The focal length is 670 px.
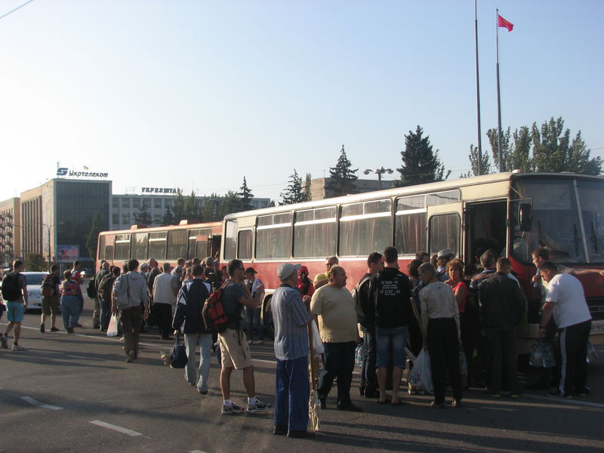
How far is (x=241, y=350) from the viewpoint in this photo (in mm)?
8430

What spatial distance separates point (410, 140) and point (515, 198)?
180 ft

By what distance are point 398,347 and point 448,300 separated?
891mm

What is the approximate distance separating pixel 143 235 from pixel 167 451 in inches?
996

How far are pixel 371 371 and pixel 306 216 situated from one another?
8397mm

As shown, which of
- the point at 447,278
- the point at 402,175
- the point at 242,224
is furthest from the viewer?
the point at 402,175

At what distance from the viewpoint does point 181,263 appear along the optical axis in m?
17.9

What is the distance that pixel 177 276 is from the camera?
1675 centimetres

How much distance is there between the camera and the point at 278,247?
60.7 ft

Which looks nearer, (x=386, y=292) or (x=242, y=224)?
(x=386, y=292)

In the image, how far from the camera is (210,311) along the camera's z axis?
849cm

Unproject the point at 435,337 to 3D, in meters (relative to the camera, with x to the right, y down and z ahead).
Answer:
(1.71, 1.42, 8.55)

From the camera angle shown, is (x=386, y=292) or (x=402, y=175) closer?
(x=386, y=292)

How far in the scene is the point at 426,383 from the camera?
8.70 meters

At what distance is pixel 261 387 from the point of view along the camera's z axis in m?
10.2

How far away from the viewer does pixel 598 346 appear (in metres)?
15.1

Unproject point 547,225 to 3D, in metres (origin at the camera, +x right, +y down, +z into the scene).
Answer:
(4.10, -0.02, 11.12)

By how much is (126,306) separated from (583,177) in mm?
8756

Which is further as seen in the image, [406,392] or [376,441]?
[406,392]

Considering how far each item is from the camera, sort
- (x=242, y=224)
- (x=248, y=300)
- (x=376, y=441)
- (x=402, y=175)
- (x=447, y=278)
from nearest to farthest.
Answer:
(x=376, y=441) < (x=248, y=300) < (x=447, y=278) < (x=242, y=224) < (x=402, y=175)

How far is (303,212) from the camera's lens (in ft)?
57.3

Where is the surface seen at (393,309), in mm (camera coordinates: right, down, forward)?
(1182, 1075, 8578)

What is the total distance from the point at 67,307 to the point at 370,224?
8.82m
